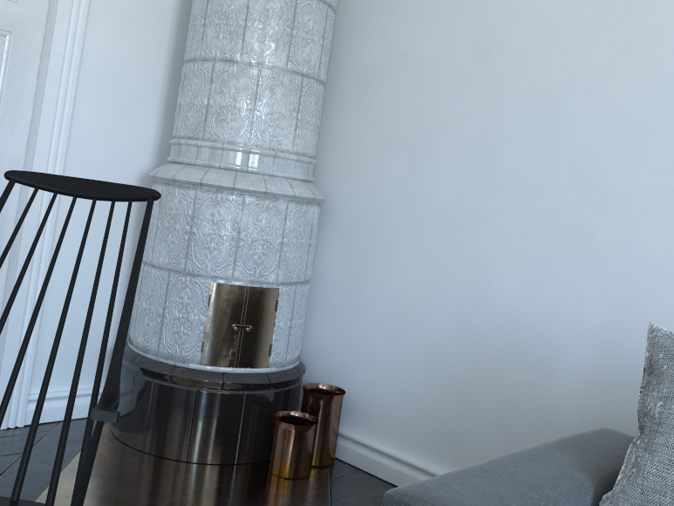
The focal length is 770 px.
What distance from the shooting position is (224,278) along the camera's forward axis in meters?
2.92

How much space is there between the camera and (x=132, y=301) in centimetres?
179

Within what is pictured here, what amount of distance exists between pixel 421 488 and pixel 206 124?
179 centimetres

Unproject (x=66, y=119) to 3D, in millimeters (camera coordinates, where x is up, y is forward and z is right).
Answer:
(522, 2968, -1056)

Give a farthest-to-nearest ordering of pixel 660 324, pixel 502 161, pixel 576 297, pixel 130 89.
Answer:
pixel 130 89
pixel 502 161
pixel 576 297
pixel 660 324

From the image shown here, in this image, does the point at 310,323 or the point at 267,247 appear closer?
the point at 267,247

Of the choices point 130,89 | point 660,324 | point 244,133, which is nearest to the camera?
point 660,324

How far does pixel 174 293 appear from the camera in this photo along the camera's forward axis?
294cm

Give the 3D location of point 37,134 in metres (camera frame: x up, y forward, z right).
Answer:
(0.45, 2.91, -1.14)

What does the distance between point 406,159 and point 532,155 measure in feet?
1.83

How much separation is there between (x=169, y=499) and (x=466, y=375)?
109cm

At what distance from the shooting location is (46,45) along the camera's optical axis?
2905 millimetres

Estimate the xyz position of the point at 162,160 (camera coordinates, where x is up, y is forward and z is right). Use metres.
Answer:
(0.40, 3.35, -0.76)

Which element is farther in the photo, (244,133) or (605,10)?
(244,133)

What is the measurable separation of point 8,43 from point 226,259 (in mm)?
1159

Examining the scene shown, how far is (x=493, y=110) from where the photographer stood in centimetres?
278

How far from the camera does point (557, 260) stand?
259 cm

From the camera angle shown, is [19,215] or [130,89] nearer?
[19,215]

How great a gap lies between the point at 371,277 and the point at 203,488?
1007mm

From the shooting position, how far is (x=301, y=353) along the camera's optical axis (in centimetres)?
341

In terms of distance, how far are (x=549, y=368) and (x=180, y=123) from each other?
5.48 ft

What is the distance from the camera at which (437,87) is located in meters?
2.95

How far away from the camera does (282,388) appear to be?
10.1ft
